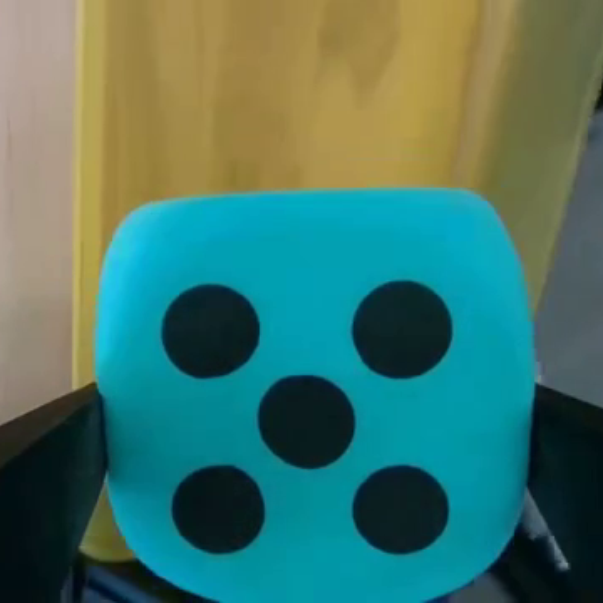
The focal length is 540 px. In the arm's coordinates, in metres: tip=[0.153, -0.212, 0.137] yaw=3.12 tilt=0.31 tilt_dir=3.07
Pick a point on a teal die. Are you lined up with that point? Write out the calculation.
Teal die: pixel (302, 402)
Spot straight below the gripper: (314, 401)
Gap right in the image ~ -0.007 m
Gap up in the image ~ 0.008 m
Image right, in the arm's axes = (cos(yaw), sin(yaw)) = (cos(3.12), sin(3.12)) = (-1.000, 0.022)
Image up, in the arm's axes = (-sin(yaw), cos(yaw)) = (-0.022, -1.000)
Move = gap right * image right + gap up * image up = -0.007 * (-1.000, 0.022) + 0.008 * (-0.022, -1.000) = (0.007, -0.008) m
Goal = tip + move = (0.153, -0.212) + (0.007, -0.008) = (0.160, -0.220) m
Distance to move = sqrt(0.007**2 + (-0.008)**2) = 0.011 m
Lined up (within 0.02 m)? 0.011 < 0.02, so yes
